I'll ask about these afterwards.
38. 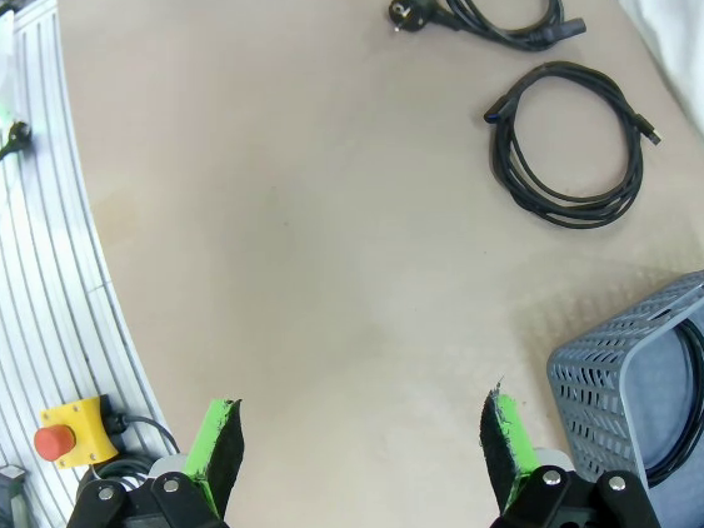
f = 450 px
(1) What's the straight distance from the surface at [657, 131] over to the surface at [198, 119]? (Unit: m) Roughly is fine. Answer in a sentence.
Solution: Between the surface at [657, 131] and the surface at [198, 119], the distance is 0.45 m.
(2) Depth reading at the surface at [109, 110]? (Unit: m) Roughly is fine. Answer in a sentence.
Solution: The surface at [109, 110] is at a depth of 0.37 m.
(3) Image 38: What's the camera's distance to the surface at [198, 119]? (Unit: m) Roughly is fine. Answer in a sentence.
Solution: Looking through the camera, the surface at [198, 119] is about 0.37 m away.
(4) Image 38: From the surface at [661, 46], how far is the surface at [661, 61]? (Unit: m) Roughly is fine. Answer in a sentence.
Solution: The direct distance between the surface at [661, 46] and the surface at [661, 61] works out to 0.02 m.
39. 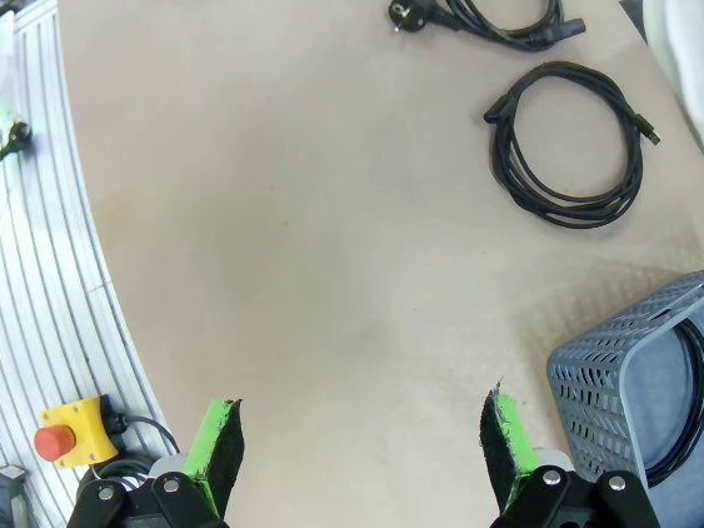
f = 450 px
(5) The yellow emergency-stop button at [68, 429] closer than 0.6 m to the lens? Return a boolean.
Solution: true
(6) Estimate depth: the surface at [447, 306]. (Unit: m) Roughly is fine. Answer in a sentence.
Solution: In this image, the depth of the surface at [447, 306] is roughly 0.35 m.
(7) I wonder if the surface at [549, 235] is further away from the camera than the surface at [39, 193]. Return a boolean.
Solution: false
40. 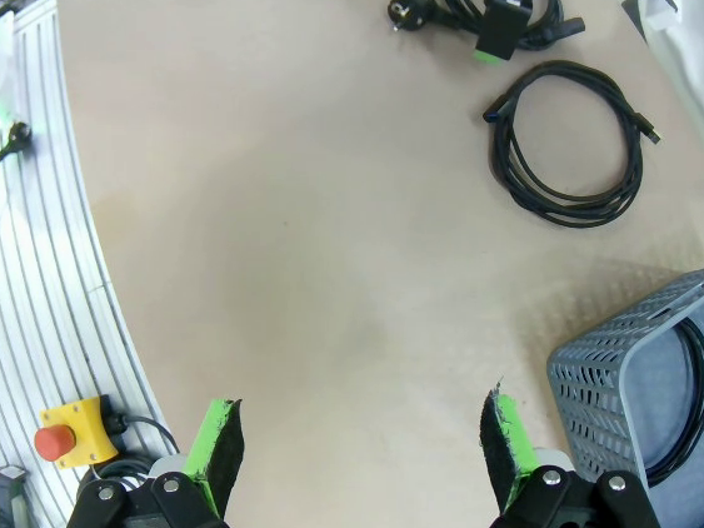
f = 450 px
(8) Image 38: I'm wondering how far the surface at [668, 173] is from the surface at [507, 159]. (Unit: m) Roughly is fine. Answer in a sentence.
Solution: The real-world distance between the surface at [507, 159] and the surface at [668, 173] is approximately 0.19 m.
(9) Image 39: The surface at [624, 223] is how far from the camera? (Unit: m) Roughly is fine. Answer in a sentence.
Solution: In camera coordinates, the surface at [624, 223] has a depth of 0.37 m.
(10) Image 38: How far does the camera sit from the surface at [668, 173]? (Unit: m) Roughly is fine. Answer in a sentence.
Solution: The range from the camera to the surface at [668, 173] is 0.37 m.
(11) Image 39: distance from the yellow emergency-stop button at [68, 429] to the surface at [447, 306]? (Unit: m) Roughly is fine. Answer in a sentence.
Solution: The estimated distance from the surface at [447, 306] to the yellow emergency-stop button at [68, 429] is 0.42 m.
